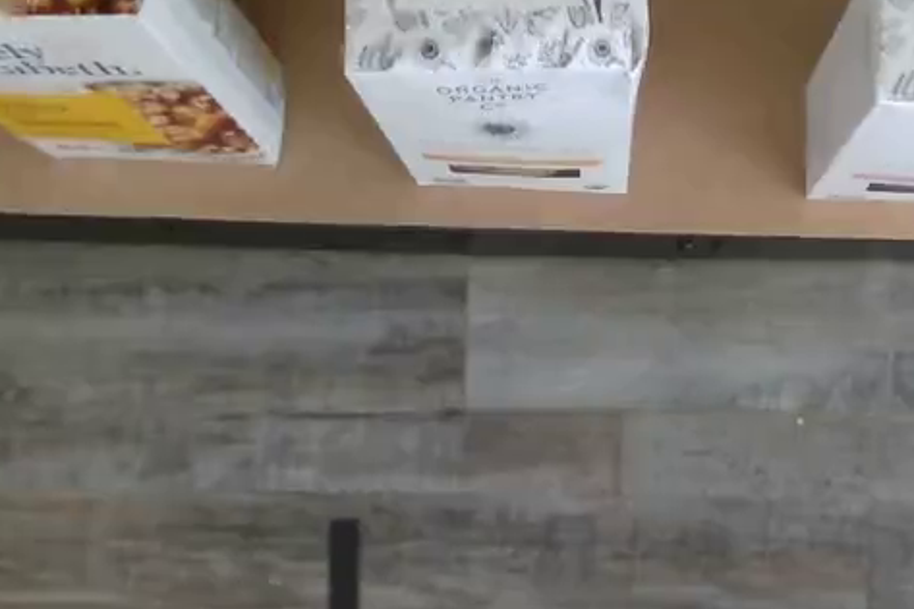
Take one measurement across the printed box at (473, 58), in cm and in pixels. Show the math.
Actual span ≈ 12.2 cm
Edge pixels: (346, 56), (643, 62)
Span in pixels = √((643 - 346)² + (62 - 56)²) = 297 px
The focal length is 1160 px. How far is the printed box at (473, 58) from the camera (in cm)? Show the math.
Distance = focal length × actual span / span in pixels = 1160 × 12.2 / 297 = 47.6 cm
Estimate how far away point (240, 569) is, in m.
0.716
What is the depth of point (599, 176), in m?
0.623
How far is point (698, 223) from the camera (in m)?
0.654
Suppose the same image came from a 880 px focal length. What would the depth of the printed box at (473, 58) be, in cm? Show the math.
Distance = focal length × actual span / span in pixels = 880 × 12.2 / 297 = 36.1 cm
